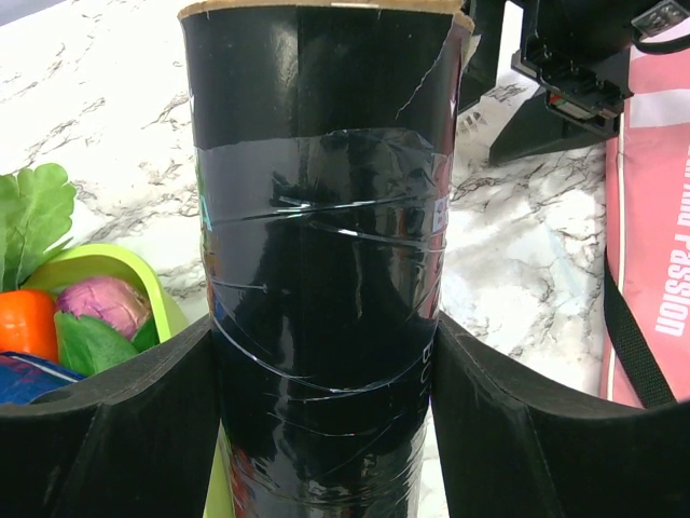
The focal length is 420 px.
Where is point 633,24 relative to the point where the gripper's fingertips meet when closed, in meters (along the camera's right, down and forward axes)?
(0.141, -0.132, 0.048)

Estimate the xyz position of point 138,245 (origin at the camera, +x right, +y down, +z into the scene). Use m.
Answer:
(-0.192, -0.017, 0.385)

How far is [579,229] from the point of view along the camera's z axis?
32.3 centimetres

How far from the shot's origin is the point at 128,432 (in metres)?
0.07

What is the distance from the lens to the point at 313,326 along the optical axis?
98mm

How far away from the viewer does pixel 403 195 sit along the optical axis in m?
0.09

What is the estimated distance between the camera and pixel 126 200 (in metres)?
0.40

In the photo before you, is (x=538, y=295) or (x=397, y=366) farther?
(x=538, y=295)

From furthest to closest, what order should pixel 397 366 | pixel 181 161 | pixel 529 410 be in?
pixel 181 161
pixel 397 366
pixel 529 410

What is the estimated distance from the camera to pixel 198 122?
97mm

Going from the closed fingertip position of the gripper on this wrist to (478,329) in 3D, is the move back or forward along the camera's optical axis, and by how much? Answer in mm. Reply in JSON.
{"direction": "forward", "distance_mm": 166}

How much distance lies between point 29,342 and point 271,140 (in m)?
0.28

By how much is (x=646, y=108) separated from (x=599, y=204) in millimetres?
78

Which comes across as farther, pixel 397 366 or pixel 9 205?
pixel 9 205

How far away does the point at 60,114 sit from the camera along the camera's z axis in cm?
44.7

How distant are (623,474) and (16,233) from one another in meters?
0.37

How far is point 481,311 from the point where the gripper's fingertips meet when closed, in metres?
0.20

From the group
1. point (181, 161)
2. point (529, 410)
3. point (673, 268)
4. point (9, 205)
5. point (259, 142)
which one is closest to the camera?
point (529, 410)

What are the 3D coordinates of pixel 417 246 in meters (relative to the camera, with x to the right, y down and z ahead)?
(0.017, -0.004, 0.100)

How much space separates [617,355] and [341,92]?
0.911ft

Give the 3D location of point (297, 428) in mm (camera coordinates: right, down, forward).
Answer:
(-13, 42, 108)

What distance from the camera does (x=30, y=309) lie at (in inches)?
11.30

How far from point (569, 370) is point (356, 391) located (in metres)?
0.25

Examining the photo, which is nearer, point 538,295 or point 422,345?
point 422,345

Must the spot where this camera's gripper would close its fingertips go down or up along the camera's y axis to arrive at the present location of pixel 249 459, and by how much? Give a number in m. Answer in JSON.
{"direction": "down", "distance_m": 0.037}

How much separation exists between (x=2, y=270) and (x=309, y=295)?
0.30 metres

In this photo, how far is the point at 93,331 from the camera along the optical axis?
0.26 m
